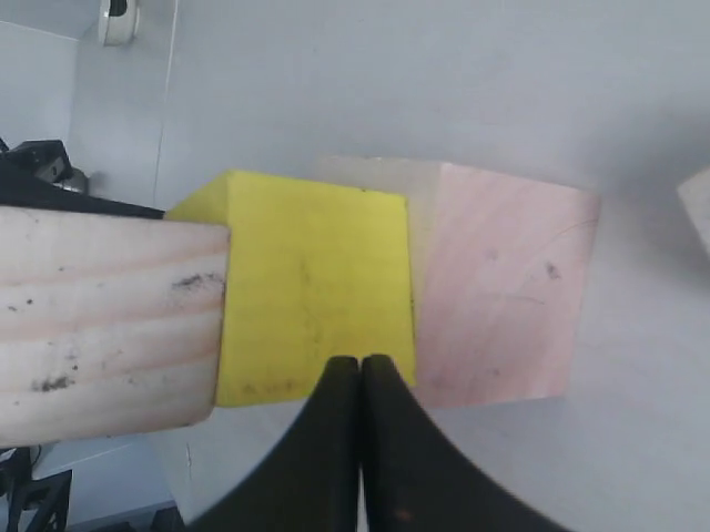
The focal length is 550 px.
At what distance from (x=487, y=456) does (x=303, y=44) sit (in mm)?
325

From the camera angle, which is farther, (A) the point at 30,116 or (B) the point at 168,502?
(A) the point at 30,116

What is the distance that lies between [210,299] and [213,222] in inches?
0.81

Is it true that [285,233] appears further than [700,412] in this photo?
No

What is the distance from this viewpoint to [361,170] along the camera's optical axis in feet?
0.650

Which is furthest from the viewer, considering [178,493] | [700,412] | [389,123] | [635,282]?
[178,493]

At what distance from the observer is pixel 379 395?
0.096 m

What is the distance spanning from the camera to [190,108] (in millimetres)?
674

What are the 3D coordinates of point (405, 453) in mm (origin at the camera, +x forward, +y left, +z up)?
(79, -7, -30)

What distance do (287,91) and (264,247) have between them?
32.8cm

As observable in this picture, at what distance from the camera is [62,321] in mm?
124

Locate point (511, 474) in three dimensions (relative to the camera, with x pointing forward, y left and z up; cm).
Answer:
(23.2, -6.7, -9.7)

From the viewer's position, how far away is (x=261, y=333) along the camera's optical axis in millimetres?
144

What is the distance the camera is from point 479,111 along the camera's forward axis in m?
0.262

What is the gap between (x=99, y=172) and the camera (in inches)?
48.98

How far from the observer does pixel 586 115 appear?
21.5cm

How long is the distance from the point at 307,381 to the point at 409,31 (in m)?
0.234

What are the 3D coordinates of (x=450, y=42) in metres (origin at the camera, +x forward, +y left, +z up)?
(0.284, -0.050, 0.104)

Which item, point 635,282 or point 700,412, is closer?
point 700,412

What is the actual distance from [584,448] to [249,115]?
16.05 inches

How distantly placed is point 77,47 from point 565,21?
195.3 centimetres

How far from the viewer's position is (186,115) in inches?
26.98

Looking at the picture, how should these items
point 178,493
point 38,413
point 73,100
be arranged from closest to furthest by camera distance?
point 38,413, point 178,493, point 73,100
